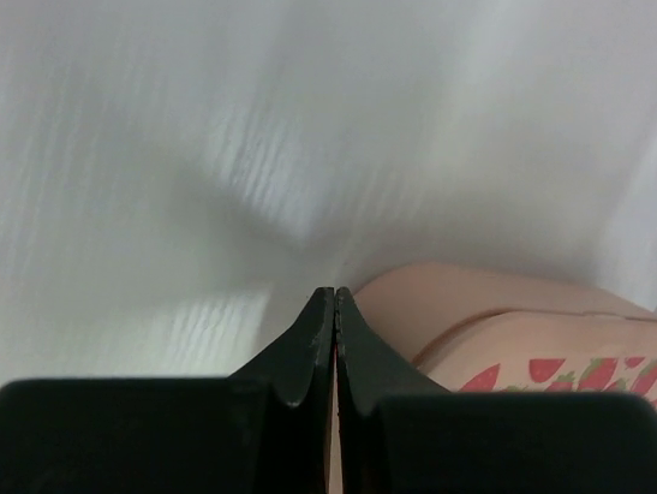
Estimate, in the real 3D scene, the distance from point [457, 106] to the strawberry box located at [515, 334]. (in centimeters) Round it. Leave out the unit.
8
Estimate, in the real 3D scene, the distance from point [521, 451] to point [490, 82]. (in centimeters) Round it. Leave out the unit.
15
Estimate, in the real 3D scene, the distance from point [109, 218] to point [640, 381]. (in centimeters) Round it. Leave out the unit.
21
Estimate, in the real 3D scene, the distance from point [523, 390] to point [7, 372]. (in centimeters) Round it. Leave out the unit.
14
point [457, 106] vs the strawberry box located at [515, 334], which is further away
point [457, 106]
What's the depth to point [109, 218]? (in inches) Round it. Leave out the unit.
5
